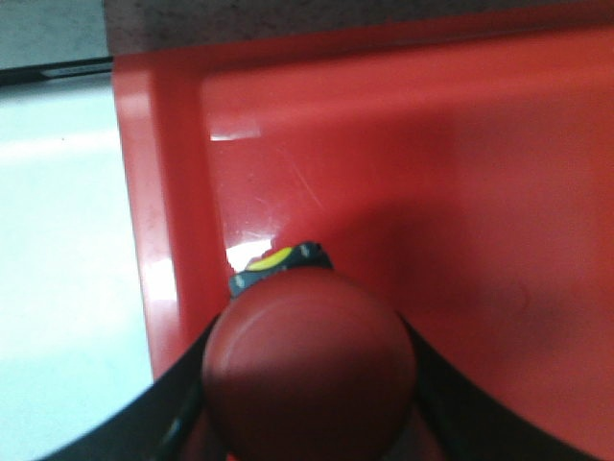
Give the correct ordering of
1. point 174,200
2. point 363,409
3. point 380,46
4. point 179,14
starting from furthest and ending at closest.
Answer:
point 380,46 → point 174,200 → point 179,14 → point 363,409

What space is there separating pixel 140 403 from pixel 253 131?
131mm

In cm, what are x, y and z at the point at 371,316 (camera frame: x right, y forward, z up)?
(1.1, 7.9, -1.6)

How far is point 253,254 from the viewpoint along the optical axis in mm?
190

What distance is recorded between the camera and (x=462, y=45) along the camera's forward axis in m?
0.190

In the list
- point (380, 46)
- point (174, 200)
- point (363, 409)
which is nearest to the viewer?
point (363, 409)

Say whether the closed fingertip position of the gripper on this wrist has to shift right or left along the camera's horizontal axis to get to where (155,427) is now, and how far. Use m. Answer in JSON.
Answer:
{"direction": "left", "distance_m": 0.024}

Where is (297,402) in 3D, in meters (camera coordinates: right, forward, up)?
(-0.001, 0.073, -0.028)

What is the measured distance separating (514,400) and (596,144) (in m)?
0.110

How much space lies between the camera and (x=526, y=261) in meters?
0.196

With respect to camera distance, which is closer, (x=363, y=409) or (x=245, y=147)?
(x=363, y=409)

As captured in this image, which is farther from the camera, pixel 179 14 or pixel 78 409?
pixel 78 409

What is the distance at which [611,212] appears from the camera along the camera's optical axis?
19.6cm

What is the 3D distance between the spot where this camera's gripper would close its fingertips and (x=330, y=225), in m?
0.082

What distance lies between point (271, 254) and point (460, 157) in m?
0.087

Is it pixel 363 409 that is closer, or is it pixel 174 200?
pixel 363 409

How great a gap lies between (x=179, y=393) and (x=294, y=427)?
20 millimetres

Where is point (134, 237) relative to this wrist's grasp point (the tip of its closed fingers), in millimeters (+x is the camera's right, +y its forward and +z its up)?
(-60, 43, 26)

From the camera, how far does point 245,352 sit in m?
0.077

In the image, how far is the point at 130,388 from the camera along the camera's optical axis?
187 mm

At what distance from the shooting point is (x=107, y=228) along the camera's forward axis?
0.189 meters

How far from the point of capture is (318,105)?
0.191 metres

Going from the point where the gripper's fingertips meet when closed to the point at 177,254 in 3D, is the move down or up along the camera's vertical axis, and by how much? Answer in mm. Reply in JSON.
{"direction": "up", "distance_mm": 20}

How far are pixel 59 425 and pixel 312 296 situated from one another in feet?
0.522

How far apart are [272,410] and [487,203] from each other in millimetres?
150

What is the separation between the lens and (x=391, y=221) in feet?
0.635

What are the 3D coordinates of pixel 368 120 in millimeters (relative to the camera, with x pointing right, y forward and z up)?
(26, 192, 40)
